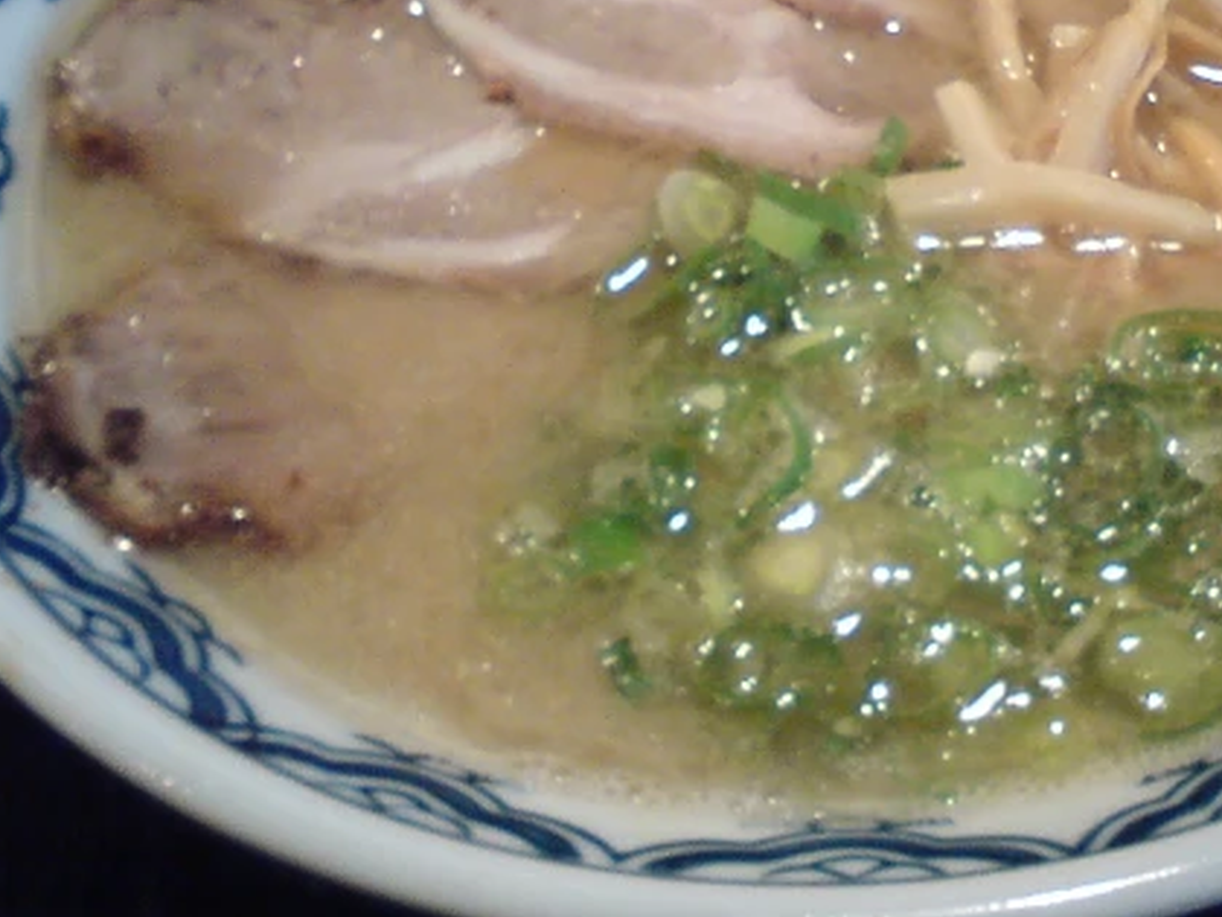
the sliced pork near (336, 129) camera range ... 262 millimeters
